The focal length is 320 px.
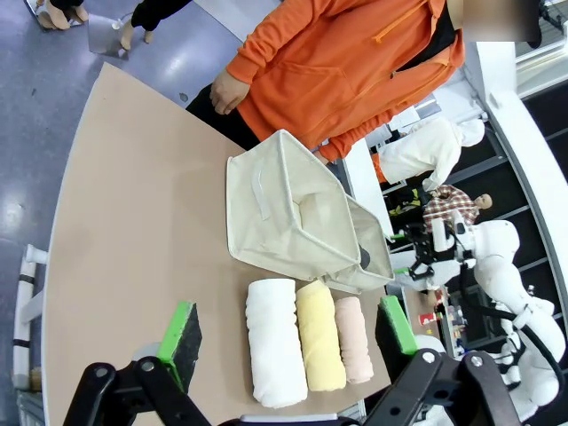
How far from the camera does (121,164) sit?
416 mm

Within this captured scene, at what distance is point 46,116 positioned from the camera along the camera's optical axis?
3.474 ft

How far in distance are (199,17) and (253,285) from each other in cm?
279.4

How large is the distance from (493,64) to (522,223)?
2.270 metres

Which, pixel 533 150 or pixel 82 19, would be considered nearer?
pixel 82 19

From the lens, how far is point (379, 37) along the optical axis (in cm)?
56.3

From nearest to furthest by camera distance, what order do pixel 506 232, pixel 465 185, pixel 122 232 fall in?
pixel 122 232 < pixel 506 232 < pixel 465 185

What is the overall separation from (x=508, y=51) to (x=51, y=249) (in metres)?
4.892

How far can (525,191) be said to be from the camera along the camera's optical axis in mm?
3774

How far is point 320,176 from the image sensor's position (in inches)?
29.23

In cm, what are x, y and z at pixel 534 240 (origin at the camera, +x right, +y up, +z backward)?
(354.1, -31.9, -353.2)

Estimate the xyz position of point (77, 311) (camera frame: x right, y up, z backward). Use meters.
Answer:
(-0.226, -0.103, -0.294)

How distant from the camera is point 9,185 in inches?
33.94

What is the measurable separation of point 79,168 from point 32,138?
1011mm

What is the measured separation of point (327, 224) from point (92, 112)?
0.567m

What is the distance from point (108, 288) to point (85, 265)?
0.130 feet

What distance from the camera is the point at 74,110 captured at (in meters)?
1.194

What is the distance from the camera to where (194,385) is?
0.384 m

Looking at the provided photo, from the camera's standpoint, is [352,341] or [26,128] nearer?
[352,341]

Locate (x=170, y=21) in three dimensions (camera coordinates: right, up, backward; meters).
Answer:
(-0.859, 1.504, -2.035)

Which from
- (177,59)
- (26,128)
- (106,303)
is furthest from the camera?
(177,59)

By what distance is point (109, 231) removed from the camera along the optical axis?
1.207 feet

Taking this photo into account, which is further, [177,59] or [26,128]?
[177,59]
